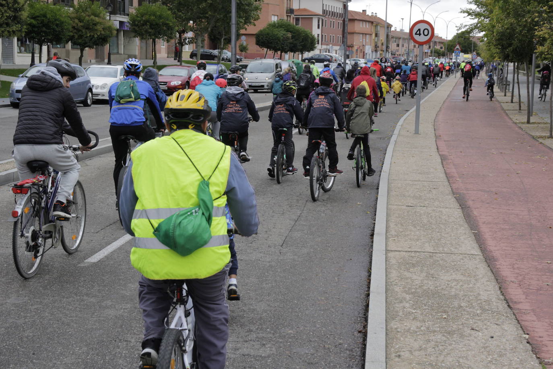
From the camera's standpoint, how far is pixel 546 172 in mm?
12258

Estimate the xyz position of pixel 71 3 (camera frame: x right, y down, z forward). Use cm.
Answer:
(-1496, -1325, 4747)

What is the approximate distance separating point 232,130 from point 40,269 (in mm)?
4688

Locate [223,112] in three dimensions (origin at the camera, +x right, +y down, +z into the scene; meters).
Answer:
(-0.84, -1.13, 10.22)

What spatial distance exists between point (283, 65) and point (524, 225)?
107ft

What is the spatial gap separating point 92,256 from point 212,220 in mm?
3937

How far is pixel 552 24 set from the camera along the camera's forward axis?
16.2 meters

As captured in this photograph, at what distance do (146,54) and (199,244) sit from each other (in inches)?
2775

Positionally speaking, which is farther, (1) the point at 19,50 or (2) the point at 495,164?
(1) the point at 19,50

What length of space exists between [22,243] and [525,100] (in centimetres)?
3157

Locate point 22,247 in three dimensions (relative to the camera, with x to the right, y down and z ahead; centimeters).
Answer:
(-219, 55, 561)

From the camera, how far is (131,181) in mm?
3184

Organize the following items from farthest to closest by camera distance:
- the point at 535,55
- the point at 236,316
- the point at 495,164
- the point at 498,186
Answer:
the point at 535,55 > the point at 495,164 > the point at 498,186 > the point at 236,316

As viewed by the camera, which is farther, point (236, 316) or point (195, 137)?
point (236, 316)

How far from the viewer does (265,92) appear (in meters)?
36.7

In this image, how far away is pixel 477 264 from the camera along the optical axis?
20.9 feet

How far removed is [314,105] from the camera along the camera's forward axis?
9.66 m

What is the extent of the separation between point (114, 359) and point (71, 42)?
137 feet

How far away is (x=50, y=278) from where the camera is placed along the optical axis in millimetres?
5832

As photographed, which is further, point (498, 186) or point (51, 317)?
point (498, 186)

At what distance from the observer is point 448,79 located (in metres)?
63.4

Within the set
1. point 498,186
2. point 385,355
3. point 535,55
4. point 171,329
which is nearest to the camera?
point 171,329

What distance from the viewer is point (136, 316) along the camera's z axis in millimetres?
5008
